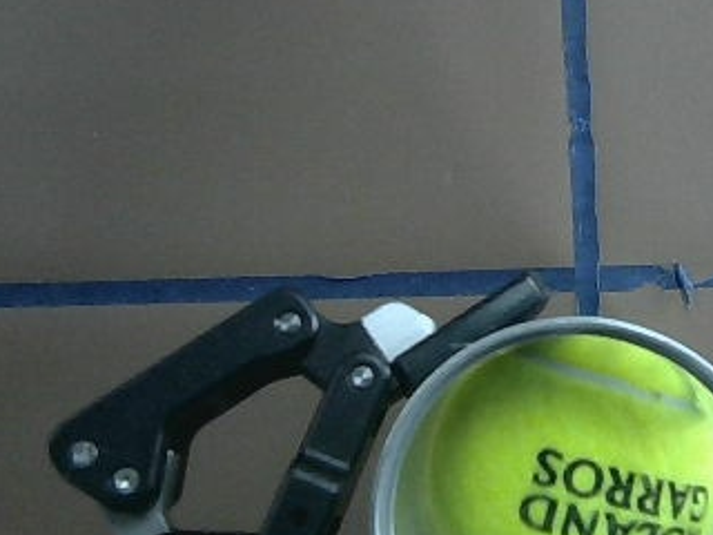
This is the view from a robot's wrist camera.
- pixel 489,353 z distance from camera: 21.2 centimetres.
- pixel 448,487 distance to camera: 19.0 centimetres.
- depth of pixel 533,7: 40.7 centimetres.
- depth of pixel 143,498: 22.0 centimetres.
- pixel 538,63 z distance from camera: 40.6 centimetres.
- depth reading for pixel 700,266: 38.9 centimetres.
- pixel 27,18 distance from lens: 45.1 centimetres.
